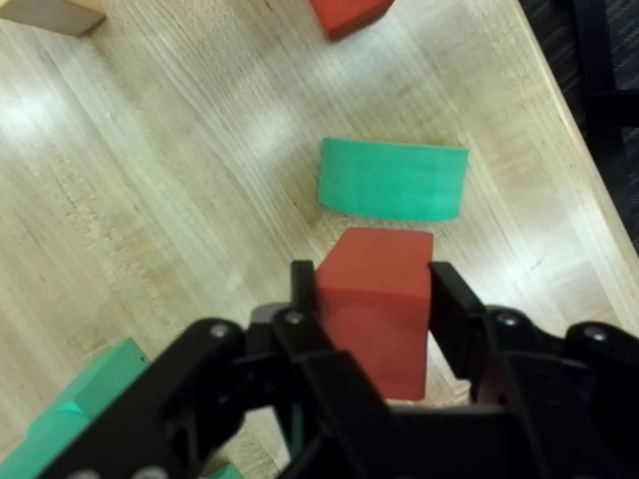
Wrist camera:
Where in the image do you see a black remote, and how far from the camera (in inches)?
not visible
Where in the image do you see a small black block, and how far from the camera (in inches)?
not in view
